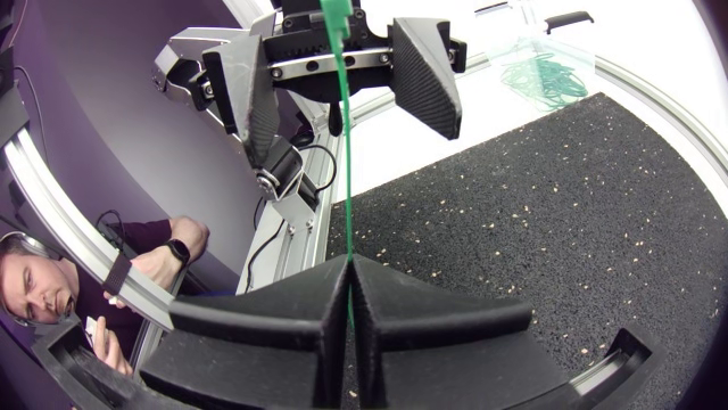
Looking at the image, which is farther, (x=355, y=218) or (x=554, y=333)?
(x=355, y=218)

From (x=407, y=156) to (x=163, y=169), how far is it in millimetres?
1430

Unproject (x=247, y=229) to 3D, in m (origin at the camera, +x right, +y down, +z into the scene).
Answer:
(-0.752, 0.264, 1.720)

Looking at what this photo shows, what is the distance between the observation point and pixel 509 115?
41.6 cm

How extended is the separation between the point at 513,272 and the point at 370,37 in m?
0.251

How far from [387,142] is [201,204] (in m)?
1.344

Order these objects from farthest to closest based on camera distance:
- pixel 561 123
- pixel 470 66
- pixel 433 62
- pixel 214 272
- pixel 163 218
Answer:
pixel 214 272 > pixel 163 218 > pixel 470 66 > pixel 561 123 > pixel 433 62

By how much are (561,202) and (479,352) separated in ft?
1.004

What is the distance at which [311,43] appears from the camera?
0.419 ft

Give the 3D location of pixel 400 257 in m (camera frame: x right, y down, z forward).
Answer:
(0.061, 0.084, 0.320)

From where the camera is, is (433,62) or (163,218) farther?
(163,218)

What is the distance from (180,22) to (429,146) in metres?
2.346

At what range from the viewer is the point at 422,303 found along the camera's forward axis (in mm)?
48

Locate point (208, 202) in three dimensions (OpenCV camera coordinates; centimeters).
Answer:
(-92.8, 6.3, 147.9)

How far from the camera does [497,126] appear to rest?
1.357 feet

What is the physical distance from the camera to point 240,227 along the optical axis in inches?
65.37

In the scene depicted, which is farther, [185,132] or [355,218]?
[185,132]

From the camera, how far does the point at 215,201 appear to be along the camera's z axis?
5.051ft

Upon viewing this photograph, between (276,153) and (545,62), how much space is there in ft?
1.566

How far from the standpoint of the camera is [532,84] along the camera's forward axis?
35.1 cm

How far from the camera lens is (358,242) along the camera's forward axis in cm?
37.9

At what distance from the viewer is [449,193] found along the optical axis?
0.354m

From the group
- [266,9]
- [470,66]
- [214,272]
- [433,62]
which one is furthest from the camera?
[214,272]
